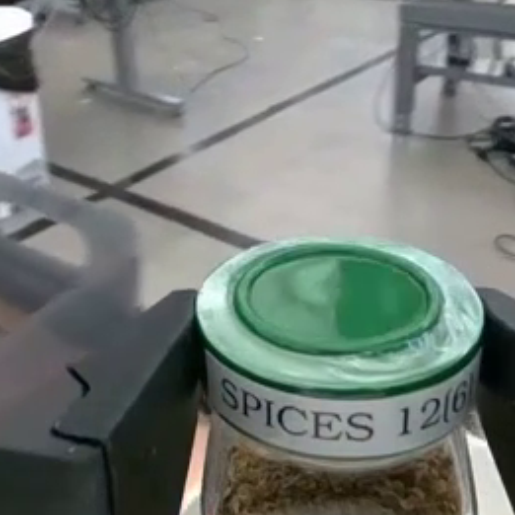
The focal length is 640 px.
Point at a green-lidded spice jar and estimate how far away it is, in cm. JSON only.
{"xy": [338, 320], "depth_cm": 9.3}
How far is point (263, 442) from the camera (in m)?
0.088
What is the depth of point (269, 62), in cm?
354.6
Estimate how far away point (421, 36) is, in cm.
248.2
